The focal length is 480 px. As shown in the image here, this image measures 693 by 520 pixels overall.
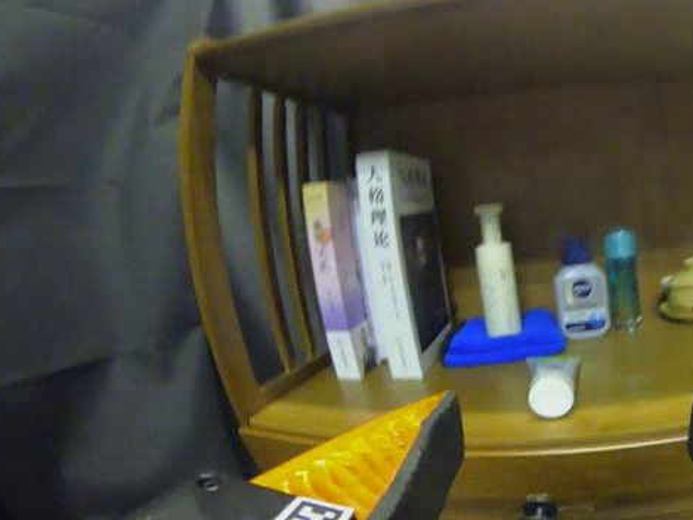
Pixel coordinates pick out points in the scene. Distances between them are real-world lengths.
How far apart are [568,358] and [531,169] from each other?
31.7 cm

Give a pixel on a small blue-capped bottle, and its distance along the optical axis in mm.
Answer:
(582,290), 506 mm

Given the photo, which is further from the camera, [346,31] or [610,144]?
[610,144]

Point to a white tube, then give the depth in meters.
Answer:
(553,386), 0.347 meters

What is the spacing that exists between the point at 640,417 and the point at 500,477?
4.90 inches

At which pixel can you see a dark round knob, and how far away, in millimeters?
(538,517), 294 millimeters

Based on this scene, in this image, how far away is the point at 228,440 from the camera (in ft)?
3.15

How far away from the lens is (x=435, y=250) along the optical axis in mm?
622

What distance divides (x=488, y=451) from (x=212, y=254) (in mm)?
298

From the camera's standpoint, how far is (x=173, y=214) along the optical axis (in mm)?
1002

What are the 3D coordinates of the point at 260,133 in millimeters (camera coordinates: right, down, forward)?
(-105, -150, 524)

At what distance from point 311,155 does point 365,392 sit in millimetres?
338

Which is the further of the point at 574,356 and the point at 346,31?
the point at 574,356

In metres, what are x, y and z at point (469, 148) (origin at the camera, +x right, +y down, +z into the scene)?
(0.169, -0.181, 0.656)

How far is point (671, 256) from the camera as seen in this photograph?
54.5 centimetres

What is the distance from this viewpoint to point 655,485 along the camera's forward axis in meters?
0.28

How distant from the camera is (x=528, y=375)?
1.493 feet

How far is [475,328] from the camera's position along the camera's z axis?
1.925 feet

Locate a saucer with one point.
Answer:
(692, 313)

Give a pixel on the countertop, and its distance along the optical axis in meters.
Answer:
(647,381), 0.364 meters

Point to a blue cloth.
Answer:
[483,349]

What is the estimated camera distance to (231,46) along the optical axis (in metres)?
0.41

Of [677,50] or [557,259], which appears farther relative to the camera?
[557,259]
